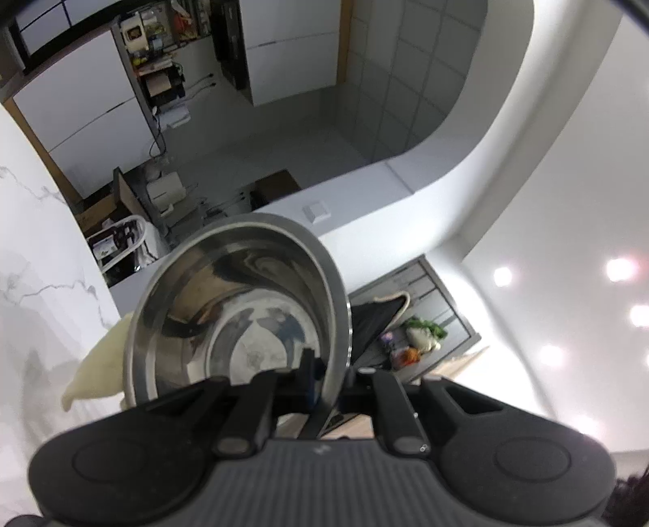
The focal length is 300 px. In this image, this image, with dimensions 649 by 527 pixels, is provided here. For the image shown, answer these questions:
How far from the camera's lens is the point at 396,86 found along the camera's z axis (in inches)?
64.84

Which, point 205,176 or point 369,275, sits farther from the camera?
point 205,176

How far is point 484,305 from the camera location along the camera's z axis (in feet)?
6.378

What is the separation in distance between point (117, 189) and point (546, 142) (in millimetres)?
2156

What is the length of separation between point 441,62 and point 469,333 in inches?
69.26

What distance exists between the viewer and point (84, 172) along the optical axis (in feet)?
4.383

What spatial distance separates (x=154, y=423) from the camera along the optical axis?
6.2 centimetres

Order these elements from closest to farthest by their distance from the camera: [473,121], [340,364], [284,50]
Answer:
[340,364], [473,121], [284,50]

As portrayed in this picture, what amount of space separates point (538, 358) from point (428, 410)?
2313 millimetres

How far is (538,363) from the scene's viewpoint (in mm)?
1736

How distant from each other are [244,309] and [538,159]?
1761 mm

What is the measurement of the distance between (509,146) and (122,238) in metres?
1.942

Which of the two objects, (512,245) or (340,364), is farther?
(512,245)

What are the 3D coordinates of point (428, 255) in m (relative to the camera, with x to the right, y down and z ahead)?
(0.762, -0.233, 2.022)

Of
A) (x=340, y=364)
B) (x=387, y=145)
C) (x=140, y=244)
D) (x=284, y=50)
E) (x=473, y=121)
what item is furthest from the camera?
(x=387, y=145)

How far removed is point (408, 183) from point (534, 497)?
4.736 feet

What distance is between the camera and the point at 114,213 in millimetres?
1160

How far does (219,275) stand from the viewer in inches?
6.77

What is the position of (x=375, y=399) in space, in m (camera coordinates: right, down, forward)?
(0.016, 0.033, 0.085)

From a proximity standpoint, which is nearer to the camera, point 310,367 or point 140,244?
point 310,367

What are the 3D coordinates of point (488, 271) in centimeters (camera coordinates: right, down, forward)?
(116.4, -11.8, 184.4)

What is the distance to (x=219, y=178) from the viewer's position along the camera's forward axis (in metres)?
2.274

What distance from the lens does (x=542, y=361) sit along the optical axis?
1700 millimetres
